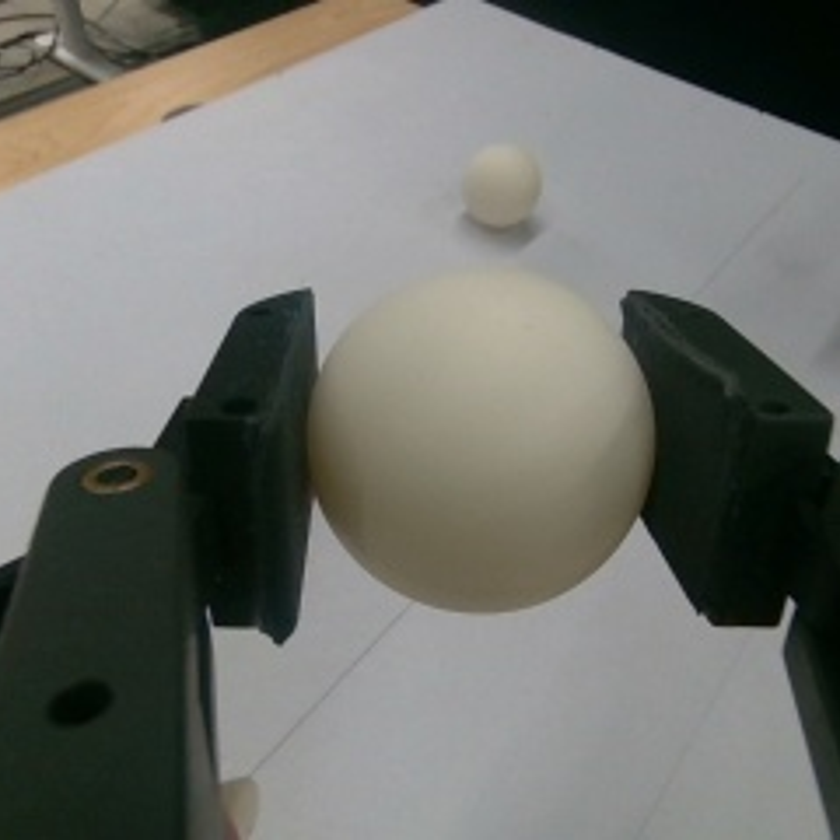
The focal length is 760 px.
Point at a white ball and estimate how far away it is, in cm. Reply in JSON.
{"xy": [484, 481], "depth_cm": 8.8}
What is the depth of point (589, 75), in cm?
51.8
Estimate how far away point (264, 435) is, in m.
0.08
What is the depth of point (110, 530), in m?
0.07
